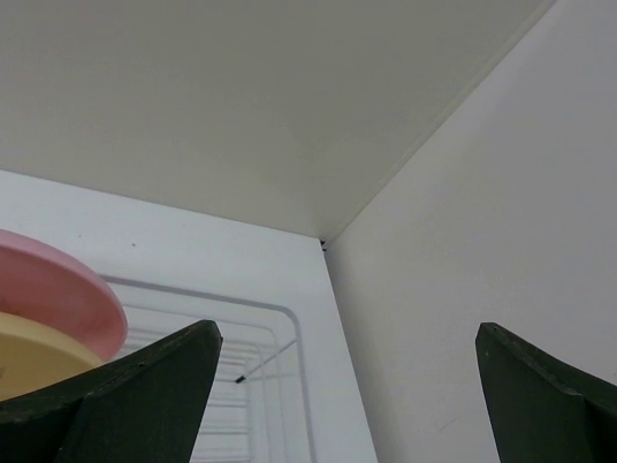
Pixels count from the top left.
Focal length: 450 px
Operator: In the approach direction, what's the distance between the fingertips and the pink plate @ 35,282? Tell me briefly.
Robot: Approx. 9.8 centimetres.
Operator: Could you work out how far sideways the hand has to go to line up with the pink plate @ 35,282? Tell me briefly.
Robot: It comes to 20.7 centimetres left.
